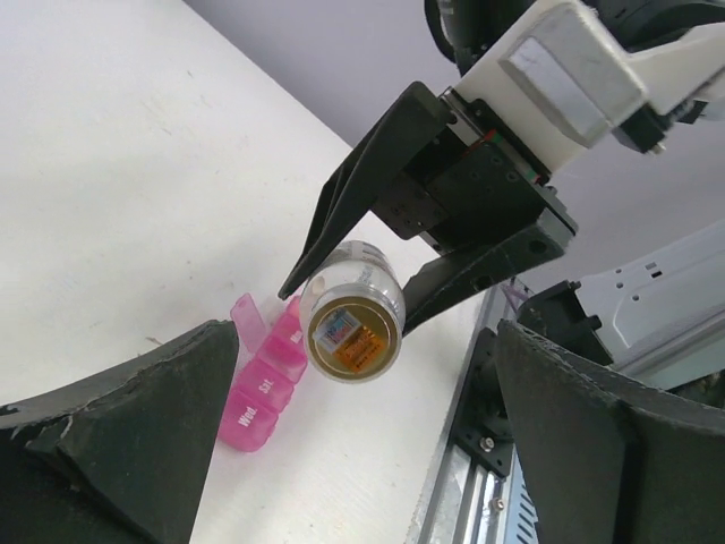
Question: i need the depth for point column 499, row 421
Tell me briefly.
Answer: 18.2 in or so.

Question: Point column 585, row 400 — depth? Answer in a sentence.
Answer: It's roughly 3.4 in from the lens.

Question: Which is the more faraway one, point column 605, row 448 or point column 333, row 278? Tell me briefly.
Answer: Looks like point column 333, row 278.

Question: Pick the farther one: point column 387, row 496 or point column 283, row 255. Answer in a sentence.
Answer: Point column 283, row 255 is further away.

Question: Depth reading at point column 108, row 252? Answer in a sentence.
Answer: That's 13.3 in.

